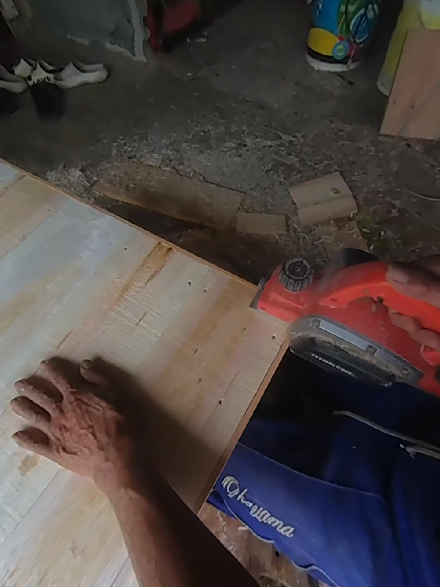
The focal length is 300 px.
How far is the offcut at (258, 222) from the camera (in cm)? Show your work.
Edges: (236, 222), (286, 226)
True span across the view ~ 16.4 cm
Span in pixels = sqrt((286 - 236)**2 + (226 - 222)**2) = 50 px
Distance = focal length * true span / span in pixels = 300 * 16.4 / 50 = 98.4 cm
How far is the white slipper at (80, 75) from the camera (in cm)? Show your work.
Edges: (52, 81), (107, 70)
True span across the view ~ 26.3 cm
Span in pixels = sqrt((107 - 52)**2 + (81 - 70)**2) = 56 px
Distance = focal length * true span / span in pixels = 300 * 26.3 / 56 = 140.9 cm
